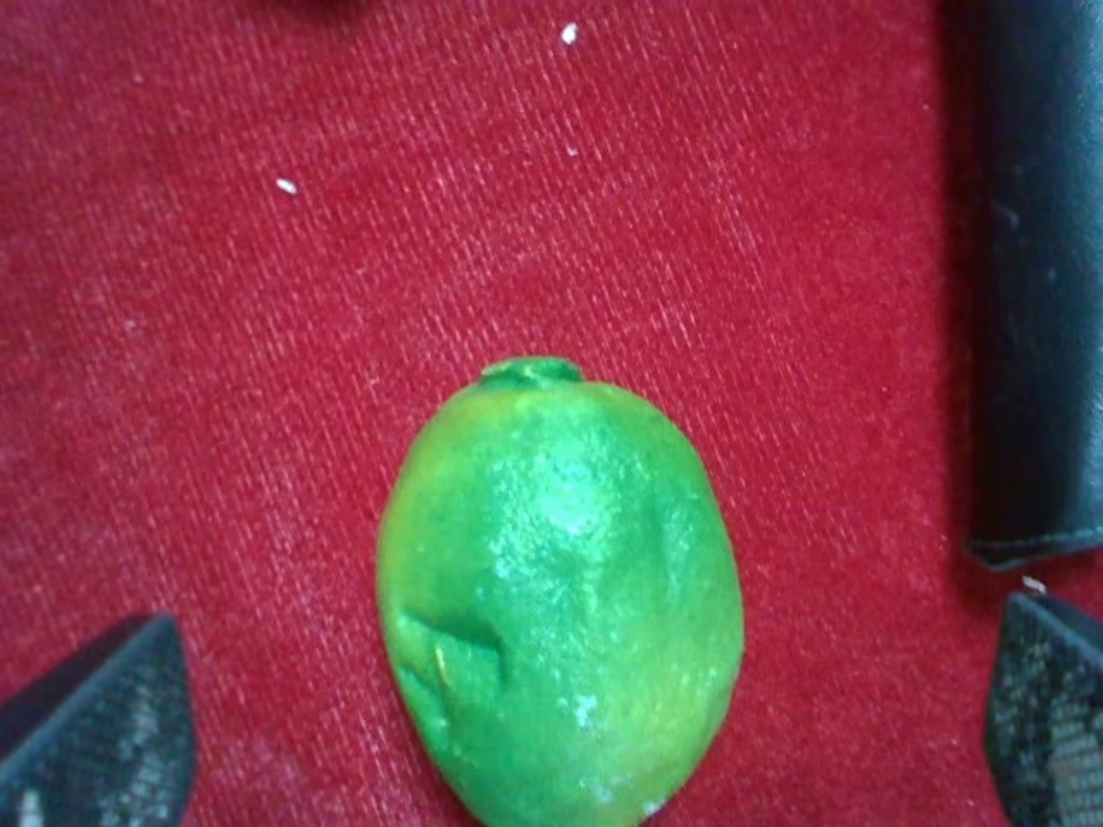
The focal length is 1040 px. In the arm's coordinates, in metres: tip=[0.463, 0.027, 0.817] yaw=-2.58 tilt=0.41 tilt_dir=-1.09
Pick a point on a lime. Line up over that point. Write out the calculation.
Lime: at (560, 607)
Going straight down, the gripper lands at: (571, 631)
Gap right in the picture ≈ -0.001 m
Gap up in the picture ≈ 0.003 m
Picture right, in the arm's axes = (cos(yaw), sin(yaw)) = (cos(-2.58), sin(-2.58)) = (-0.846, -0.533)
Picture up, in the arm's axes = (-sin(yaw), cos(yaw)) = (0.533, -0.846)
Move = gap right × picture right + gap up × picture up = -0.001 × (-0.846, -0.533) + 0.003 × (0.533, -0.846) = (0.002, -0.002) m
New position = tip + move = (0.463, 0.027) + (0.002, -0.002) = (0.465, 0.025) m
Length of the move = √(0.002² + (-0.002)²) = 0.003 m
Lined up to begin with (within 0.02 m)? 0.003 < 0.02, so yes
